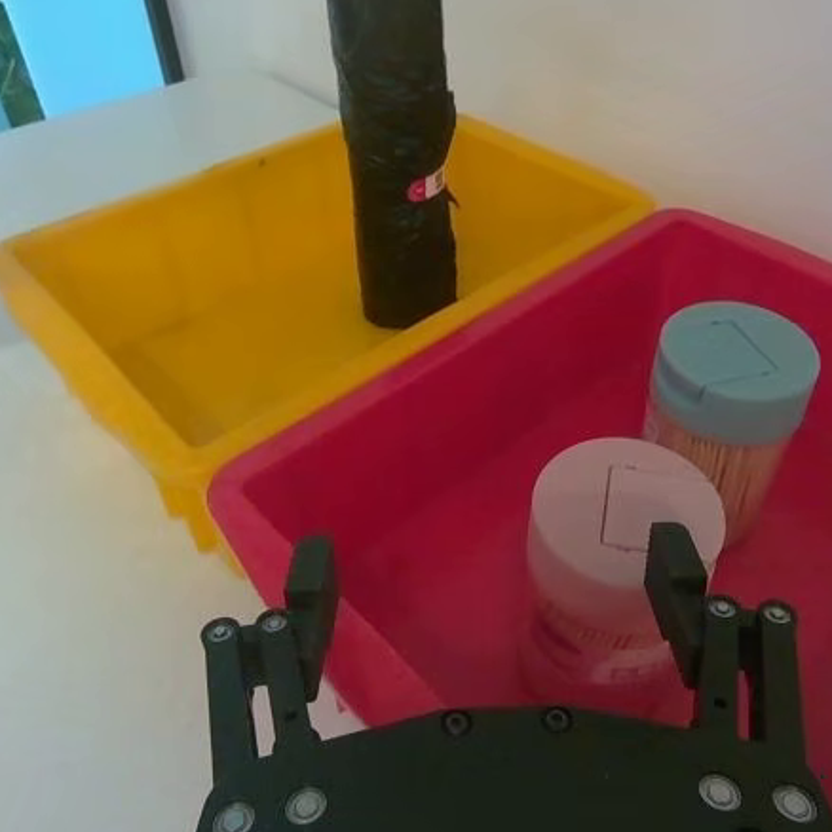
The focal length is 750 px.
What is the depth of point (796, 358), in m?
0.221
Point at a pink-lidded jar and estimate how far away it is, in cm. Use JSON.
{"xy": [627, 519], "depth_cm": 18.4}
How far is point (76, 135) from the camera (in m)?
0.552
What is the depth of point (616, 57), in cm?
37.0
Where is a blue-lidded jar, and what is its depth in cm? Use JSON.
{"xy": [732, 356], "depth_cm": 22.1}
